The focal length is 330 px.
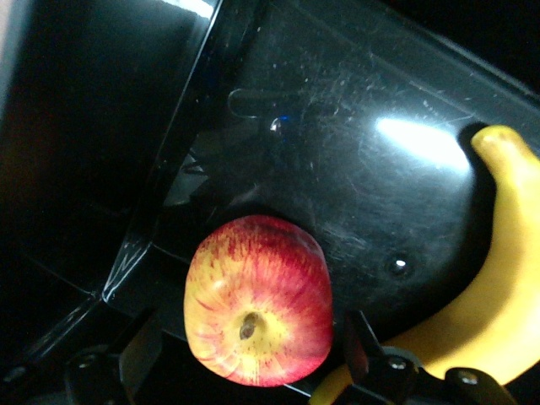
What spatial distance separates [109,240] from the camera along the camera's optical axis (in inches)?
6.83

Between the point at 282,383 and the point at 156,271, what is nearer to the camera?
the point at 282,383

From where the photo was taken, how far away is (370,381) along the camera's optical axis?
95 millimetres

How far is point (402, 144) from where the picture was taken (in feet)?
0.549

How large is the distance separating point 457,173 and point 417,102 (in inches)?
1.71

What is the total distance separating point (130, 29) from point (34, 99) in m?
0.039

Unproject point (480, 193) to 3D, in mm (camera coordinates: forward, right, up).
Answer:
(172, 110, 7)

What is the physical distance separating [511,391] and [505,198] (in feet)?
0.453

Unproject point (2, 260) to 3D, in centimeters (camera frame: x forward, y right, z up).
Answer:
(10.0, -8.3, -1.7)

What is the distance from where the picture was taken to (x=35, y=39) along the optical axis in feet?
0.239

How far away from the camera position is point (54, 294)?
0.482 ft

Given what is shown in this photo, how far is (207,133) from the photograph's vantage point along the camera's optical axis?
171mm

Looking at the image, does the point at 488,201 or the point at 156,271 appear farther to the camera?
the point at 156,271

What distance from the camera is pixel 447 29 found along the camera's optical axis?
5.71 inches

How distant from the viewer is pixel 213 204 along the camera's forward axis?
0.598ft

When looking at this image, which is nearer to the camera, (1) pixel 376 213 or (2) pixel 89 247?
(2) pixel 89 247

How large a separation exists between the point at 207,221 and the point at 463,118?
144 millimetres
